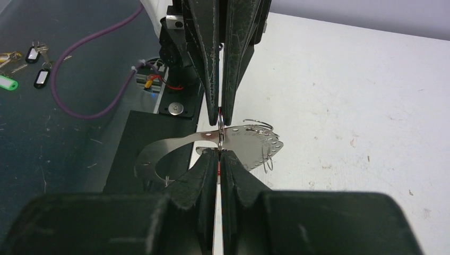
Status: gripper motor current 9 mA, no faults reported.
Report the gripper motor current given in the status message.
The gripper motor current is 9 mA.

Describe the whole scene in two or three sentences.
Dark gripper fingers reach in from the top and bottom of the view and meet around a shiny, curved silver object in the middle. Behind them is a pale, lightly marked surface on the right and a dark grey area on the left. A purple cable curves across the left side, near some keys with coloured tags.

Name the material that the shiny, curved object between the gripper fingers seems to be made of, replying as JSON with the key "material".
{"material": "metal"}

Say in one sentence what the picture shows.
The picture shows a close-up of black gripper fingers around a shiny, curved object, with a pale surface, a purple cable and some tagged keys in the background.

